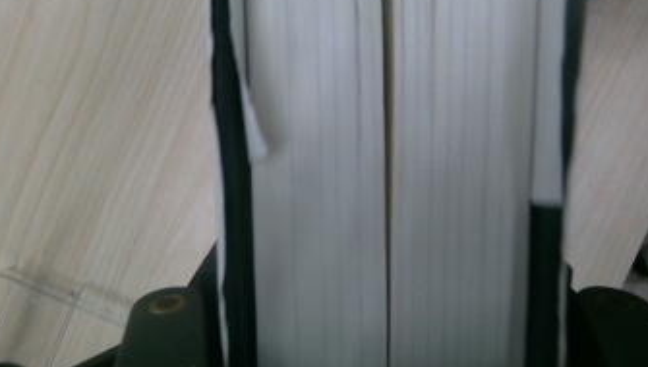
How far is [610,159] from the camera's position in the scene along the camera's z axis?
25.4 cm

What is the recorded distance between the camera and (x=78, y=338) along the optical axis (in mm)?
265

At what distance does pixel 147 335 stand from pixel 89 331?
0.813ft

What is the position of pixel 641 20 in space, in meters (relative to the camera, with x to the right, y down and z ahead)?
(0.189, -0.097, 0.252)

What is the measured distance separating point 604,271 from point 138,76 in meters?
0.31

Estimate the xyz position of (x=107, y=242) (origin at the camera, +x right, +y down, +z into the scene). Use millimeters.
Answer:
(-137, 37, 264)

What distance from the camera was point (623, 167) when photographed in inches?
9.99

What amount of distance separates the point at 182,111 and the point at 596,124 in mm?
254

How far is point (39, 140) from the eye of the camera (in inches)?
10.51

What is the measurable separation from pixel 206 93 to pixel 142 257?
0.11 meters

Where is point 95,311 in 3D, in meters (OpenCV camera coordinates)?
(-0.146, 0.082, 0.265)

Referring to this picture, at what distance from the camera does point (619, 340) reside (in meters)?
0.06

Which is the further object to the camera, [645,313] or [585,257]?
[585,257]

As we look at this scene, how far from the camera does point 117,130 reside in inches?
10.39

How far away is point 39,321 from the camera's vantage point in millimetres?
267

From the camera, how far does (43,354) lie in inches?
10.49

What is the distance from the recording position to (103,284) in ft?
0.87

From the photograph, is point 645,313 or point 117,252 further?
point 117,252

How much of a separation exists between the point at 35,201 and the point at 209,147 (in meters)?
0.12

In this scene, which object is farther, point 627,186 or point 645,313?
point 627,186

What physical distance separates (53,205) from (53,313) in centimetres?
7.0
